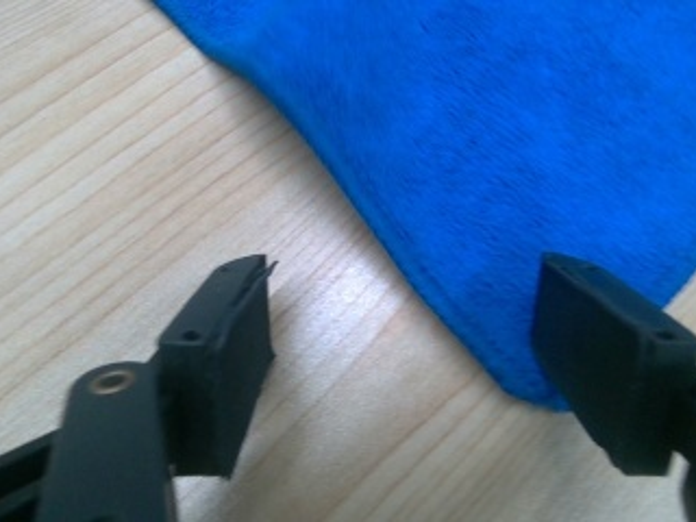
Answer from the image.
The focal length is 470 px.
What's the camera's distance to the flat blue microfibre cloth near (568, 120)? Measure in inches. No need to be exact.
5
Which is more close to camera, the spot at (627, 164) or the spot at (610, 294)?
spot at (610, 294)
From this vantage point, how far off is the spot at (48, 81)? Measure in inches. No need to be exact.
5
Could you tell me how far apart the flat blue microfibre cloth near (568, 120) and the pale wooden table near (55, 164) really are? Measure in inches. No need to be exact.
5
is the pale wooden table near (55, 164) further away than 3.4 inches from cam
Yes
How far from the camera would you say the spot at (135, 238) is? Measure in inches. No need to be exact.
5
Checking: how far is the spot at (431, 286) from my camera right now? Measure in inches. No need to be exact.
4
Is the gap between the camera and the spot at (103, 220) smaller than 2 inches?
No
